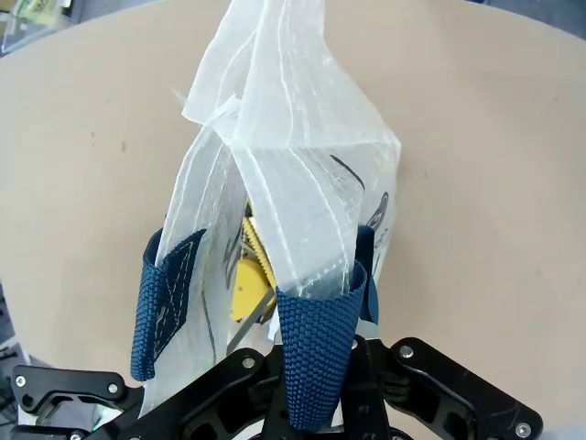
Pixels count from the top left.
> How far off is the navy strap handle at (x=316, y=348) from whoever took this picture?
Roughly 7.7 cm.
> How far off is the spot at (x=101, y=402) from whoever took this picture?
Roughly 12.1 cm.
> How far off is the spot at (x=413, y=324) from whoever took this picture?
Roughly 37.1 cm.
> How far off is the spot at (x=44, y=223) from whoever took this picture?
Roughly 40.8 cm.
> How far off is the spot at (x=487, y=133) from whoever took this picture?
Roughly 31.1 cm.
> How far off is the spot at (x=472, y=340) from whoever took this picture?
Roughly 36.7 cm.
